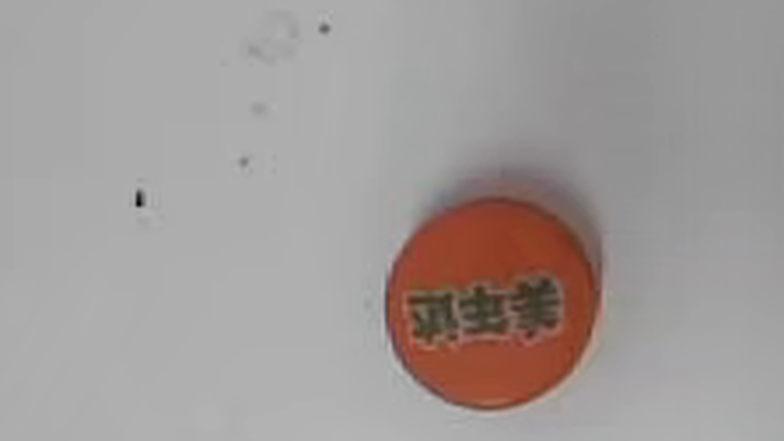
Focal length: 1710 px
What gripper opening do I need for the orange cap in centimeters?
3 cm
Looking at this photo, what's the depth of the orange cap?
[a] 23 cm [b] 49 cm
[a] 23 cm
